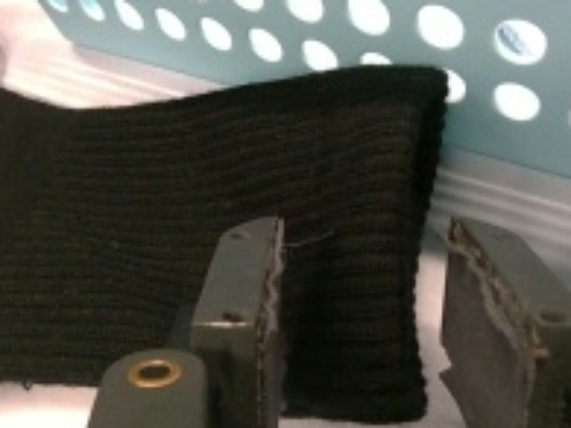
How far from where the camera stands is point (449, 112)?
0.445 feet

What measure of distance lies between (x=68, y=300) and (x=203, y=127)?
0.047 meters

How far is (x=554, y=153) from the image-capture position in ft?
0.422

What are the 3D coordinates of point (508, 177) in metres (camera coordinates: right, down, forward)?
(0.050, -0.008, 0.140)

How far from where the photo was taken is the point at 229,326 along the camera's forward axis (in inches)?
2.85

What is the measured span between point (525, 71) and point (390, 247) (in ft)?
0.147

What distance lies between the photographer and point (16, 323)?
4.99 inches

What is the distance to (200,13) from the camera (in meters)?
0.154

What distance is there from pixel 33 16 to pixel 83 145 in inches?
3.52

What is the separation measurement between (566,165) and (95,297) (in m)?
0.098

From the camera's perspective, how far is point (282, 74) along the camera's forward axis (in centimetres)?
15.8

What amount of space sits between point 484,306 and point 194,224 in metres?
0.065

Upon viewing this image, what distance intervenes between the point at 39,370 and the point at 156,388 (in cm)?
6.1

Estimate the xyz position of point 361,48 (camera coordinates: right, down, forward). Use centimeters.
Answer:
(1.5, -3.2, 12.3)

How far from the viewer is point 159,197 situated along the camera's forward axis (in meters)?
0.138

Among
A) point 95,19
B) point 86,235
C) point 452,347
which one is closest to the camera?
point 452,347

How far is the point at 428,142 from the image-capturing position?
0.380ft

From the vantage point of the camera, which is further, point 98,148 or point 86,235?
point 98,148

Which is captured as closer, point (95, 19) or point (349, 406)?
point (349, 406)

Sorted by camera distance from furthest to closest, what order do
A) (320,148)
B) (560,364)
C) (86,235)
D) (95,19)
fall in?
(95,19) > (86,235) > (320,148) > (560,364)

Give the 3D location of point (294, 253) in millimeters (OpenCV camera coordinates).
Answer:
(2, 7, 108)

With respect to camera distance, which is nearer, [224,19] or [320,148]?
[320,148]

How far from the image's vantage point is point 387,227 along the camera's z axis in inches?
3.90
